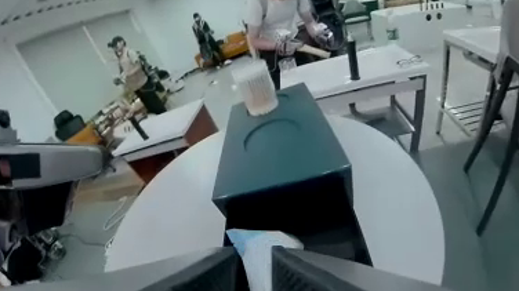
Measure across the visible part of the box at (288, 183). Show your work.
Physical span ≈ 14.7 cm
Edge pixels: (214, 199), (351, 170)
Span in pixels = √((351 - 214)² + (199 - 170)²) = 140 px
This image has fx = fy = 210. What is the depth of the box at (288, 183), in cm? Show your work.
Distance = focal length · physical span / span in pixels = 210 · 14.7 / 140 = 22.1 cm
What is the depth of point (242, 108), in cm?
39.5
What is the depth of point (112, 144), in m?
3.317
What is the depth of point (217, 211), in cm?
32.0
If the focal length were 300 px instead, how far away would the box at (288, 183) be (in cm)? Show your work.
Distance = focal length · physical span / span in pixels = 300 · 14.7 / 140 = 31.5 cm
